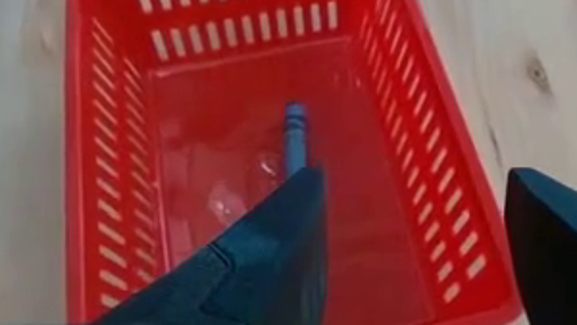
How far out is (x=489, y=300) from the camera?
0.17 meters

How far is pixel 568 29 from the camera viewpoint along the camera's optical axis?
0.864 feet

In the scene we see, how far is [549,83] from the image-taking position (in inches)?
9.92

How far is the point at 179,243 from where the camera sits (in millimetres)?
231

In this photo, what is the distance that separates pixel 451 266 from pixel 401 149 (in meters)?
0.05

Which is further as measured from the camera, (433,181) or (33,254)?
(33,254)

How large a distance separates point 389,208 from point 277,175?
0.04m

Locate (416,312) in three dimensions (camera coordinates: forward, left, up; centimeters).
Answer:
(21.2, -4.3, -5.0)

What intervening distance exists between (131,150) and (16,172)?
0.05 m

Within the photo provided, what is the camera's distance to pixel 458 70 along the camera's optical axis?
0.845 ft

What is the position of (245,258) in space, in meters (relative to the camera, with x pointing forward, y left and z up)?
(0.074, 0.005, -0.011)

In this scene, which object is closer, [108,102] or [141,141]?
[108,102]

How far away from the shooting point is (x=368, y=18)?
0.791 feet

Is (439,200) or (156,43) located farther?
(156,43)

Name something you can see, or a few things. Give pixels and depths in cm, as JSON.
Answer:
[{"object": "grey crayon", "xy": [295, 129], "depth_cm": 23.6}]

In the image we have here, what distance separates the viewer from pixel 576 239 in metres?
0.08

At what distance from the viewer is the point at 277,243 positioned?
0.08 meters

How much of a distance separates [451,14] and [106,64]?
0.15 meters
